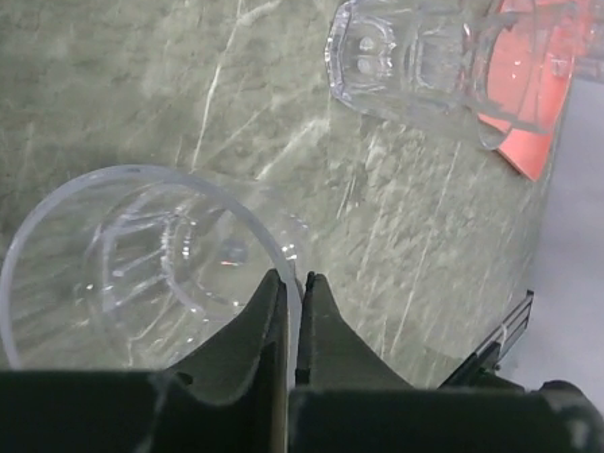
* **pixel (378, 174) camera distance:** 0.36 metres.
* **Euclidean pixel (573, 201)–pixel (422, 395):** 0.92 metres.
* **farther from viewpoint pixel (419, 150) vs pixel (42, 367):** Pixel (419, 150).
* **distance from pixel (42, 367) to pixel (93, 45):** 0.12 metres.
* **more distant: pixel (573, 201) or pixel (93, 45):** Pixel (573, 201).
